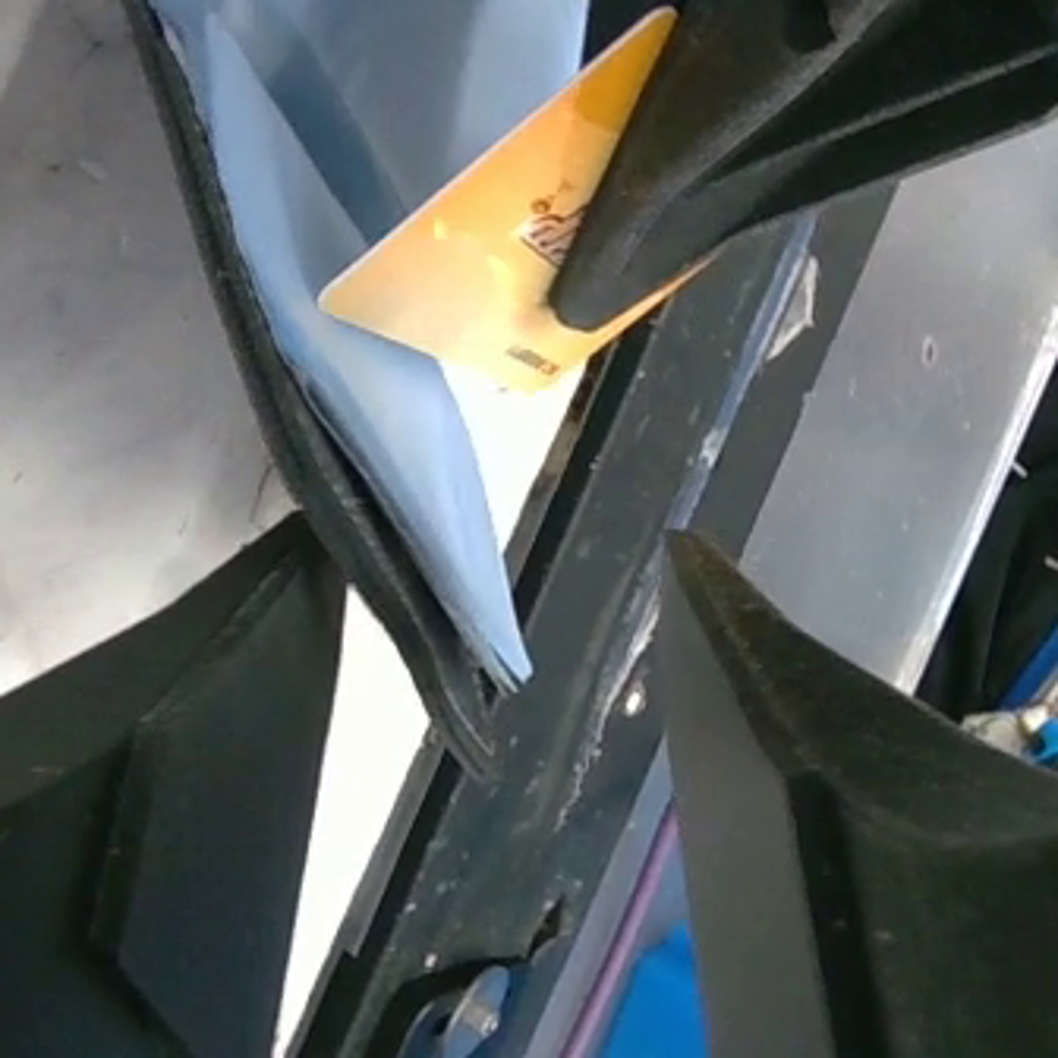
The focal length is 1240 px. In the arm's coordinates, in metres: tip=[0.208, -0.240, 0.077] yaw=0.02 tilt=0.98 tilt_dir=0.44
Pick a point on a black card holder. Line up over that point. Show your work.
Black card holder: pixel (351, 517)
Where the gripper would land: (400, 519)
Offset right in the picture ≈ -0.009 m
Offset up in the picture ≈ 0.005 m
Picture right, in the arm's axes = (cos(yaw), sin(yaw)) = (cos(0.02), sin(0.02)) = (1.000, 0.020)
Picture up, in the arm's axes = (-sin(yaw), cos(yaw)) = (-0.020, 1.000)
Move = offset right * picture right + offset up * picture up = -0.009 * (1.000, 0.020) + 0.005 * (-0.020, 1.000) = (-0.009, 0.005) m
New position = tip + move = (0.208, -0.240) + (-0.009, 0.005) = (0.199, -0.235) m
Length of the move = sqrt((-0.009)^2 + 0.005^2) = 0.010 m
Lined up already (within 0.02 m)? 0.010 < 0.02, so yes
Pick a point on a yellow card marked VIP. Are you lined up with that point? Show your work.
Yellow card marked VIP: pixel (455, 281)
Where the gripper would land: (400, 519)
Offset right in the picture ≈ 0.022 m
Offset up in the picture ≈ 0.023 m
Picture right, in the arm's axes = (cos(yaw), sin(yaw)) = (cos(0.02), sin(0.02)) = (1.000, 0.020)
Picture up, in the arm's axes = (-sin(yaw), cos(yaw)) = (-0.020, 1.000)
Move = offset right * picture right + offset up * picture up = 0.022 * (1.000, 0.020) + 0.023 * (-0.020, 1.000) = (0.022, 0.023) m
New position = tip + move = (0.208, -0.240) + (0.022, 0.023) = (0.230, -0.217) m
Length of the move = sqrt(0.022^2 + 0.023^2) = 0.032 m
Lined up (within 0.02 m)? 0.032 >= 0.02, so no
